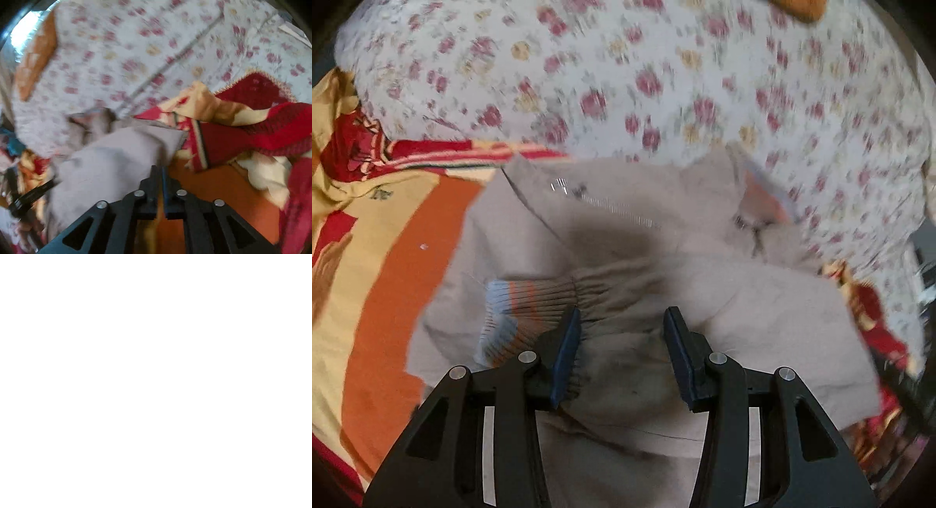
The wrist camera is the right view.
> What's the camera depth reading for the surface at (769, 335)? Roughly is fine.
159 mm.
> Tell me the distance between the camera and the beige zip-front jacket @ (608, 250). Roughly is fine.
177 mm.
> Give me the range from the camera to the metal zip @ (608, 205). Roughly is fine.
208 mm.
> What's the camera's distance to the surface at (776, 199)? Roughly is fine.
243 mm.
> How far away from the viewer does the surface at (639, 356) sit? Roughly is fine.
132 mm.
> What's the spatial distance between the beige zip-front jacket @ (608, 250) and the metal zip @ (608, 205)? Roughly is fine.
50 mm.
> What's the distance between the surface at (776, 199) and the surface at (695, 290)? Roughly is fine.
183 mm.
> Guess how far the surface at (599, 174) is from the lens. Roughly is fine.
216 mm.
